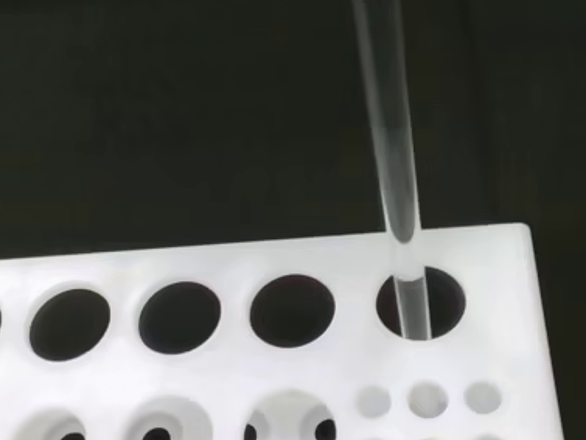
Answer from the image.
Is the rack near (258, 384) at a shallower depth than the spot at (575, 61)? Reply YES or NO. YES.
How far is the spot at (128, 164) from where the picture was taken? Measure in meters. 0.385 meters from the camera.
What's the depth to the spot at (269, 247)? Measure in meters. I'd say 0.244 meters.
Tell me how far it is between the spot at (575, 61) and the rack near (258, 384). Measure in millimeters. About 225 millimeters, straight-line.
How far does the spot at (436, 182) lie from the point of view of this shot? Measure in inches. It's roughly 14.1 inches from the lens.
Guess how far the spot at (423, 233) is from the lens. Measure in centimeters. Its depth is about 23.9 centimeters.
